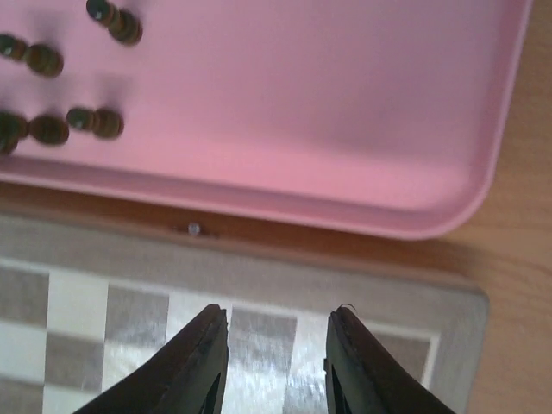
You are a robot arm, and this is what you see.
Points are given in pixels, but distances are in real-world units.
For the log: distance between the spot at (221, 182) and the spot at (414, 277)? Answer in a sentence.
It's about 4.1 in.

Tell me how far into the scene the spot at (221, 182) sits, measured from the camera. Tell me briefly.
Around 6.8 in.

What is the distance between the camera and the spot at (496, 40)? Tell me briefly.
6.0 in, roughly.

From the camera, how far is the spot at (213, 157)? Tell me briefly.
Maybe 6.7 in.

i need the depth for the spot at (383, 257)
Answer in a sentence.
It's roughly 6.8 in from the lens.

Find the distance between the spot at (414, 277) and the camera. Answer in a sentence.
The depth is 6.1 in.

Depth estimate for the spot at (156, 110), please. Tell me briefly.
About 6.7 in from the camera.

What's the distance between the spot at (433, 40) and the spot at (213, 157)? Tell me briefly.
approx 4.7 in

